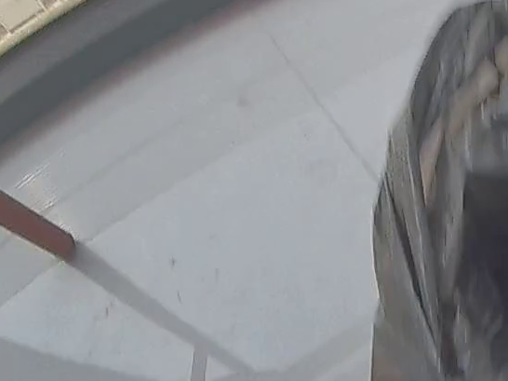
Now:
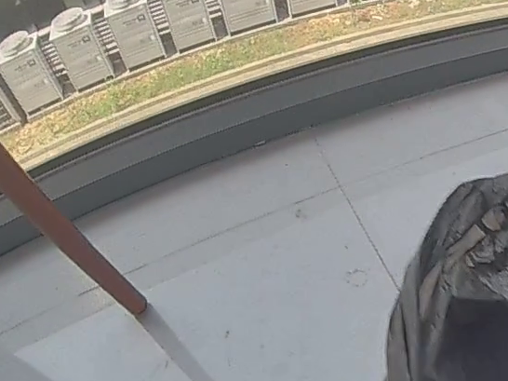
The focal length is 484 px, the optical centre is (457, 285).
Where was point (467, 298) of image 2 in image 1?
[489, 174]
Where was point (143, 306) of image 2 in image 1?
[72, 246]
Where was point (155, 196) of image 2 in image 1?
[69, 111]
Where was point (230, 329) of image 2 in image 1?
[174, 256]
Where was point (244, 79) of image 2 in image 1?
out of view
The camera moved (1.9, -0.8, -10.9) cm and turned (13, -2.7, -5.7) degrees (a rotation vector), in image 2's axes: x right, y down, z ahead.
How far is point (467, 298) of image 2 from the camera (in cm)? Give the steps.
In image 1: (489, 174)
Lens distortion: small
Without the rotation = (489, 174) rotated by (-13, 2.7, 5.7) degrees = (516, 290)
Parallax in x = 516 - 467 = 49 px
Pixels from centre = 516 - 457 = 59 px
Depth = (focal length * move right - pixels from centre * move ahead) / parallax = (484 * 1.9 - 59 * (-10.9)) / 49 = (919.6 - (-643.1)) / 49 = 1562.7 / 49 = 31.9 cm
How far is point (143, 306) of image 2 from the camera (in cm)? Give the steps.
In image 1: (72, 246)
Lens distortion: too large to triangulate
Estimated depth ~ 53.6 cm
